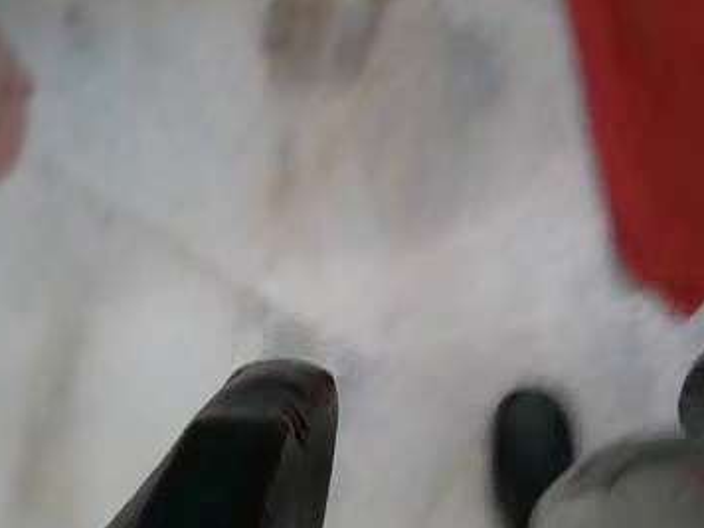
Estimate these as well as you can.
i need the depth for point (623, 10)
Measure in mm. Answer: ~553mm
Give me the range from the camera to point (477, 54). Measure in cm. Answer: ~64.5cm
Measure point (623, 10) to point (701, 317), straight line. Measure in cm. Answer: ~23.6cm
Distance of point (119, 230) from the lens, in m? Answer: ~0.689m
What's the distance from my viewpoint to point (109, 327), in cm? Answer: ~68.5cm
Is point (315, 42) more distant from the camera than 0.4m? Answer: yes
